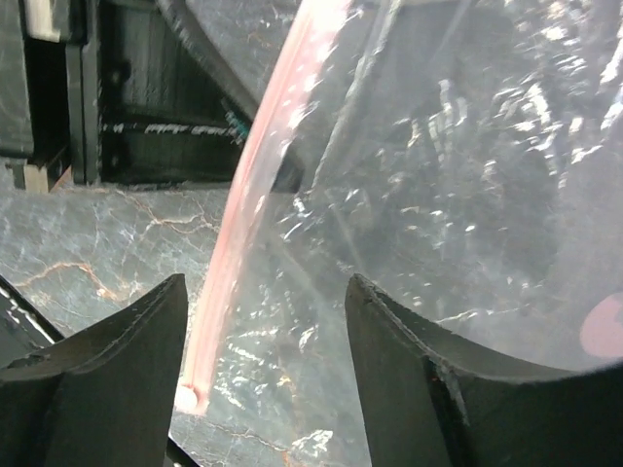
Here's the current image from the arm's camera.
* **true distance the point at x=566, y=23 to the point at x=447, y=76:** 87 mm
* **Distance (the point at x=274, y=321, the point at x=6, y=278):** 217 mm
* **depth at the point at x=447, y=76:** 309 mm
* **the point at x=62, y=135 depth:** 132 mm
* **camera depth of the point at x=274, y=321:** 284 mm
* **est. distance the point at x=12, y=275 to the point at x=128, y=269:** 100 mm
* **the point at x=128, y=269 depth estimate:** 300 mm
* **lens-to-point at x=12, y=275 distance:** 307 mm
